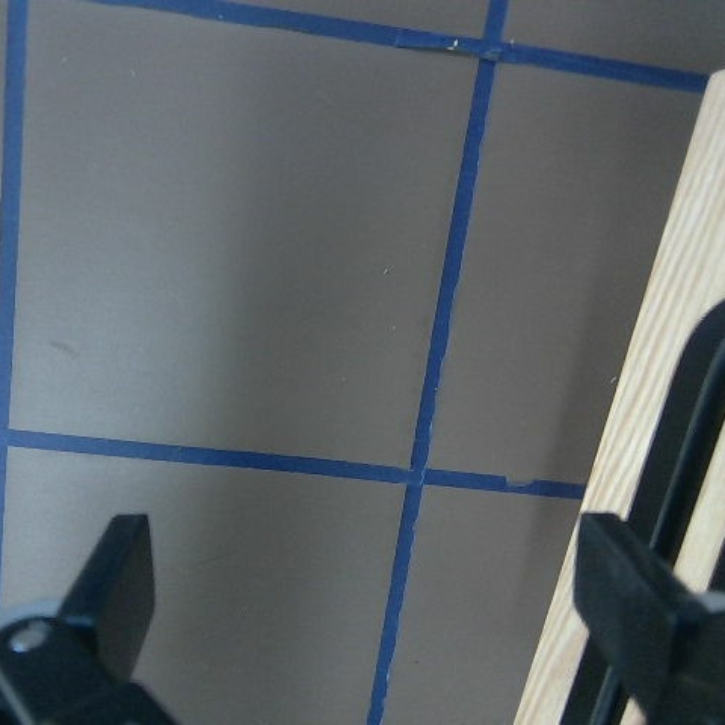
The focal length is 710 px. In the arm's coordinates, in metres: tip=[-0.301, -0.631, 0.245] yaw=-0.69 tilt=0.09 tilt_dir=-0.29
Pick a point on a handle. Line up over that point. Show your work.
Handle: pixel (707, 393)
Going straight down, the gripper lands at: (305, 355)
Gap right in the picture: about 0.081 m
Gap up in the picture: about 0.029 m, after correcting for the viewing angle (in raw pixels, the point is below the landing spot)
Picture right, in the arm's axes = (cos(yaw), sin(yaw)) = (cos(-0.69), sin(-0.69)) = (0.771, -0.637)
Picture up, in the arm's axes = (-sin(yaw), cos(yaw)) = (0.637, 0.771)
Move = gap right * picture right + gap up * picture up = 0.081 * (0.771, -0.637) + 0.029 * (0.637, 0.771) = (0.081, -0.029) m
Target = tip + move = (-0.301, -0.631) + (0.081, -0.029) = (-0.220, -0.660) m
Distance to move = sqrt(0.081^2 + (-0.029)^2) = 0.086 m
Lined up already (within 0.02 m)? 0.086 >= 0.02, so no
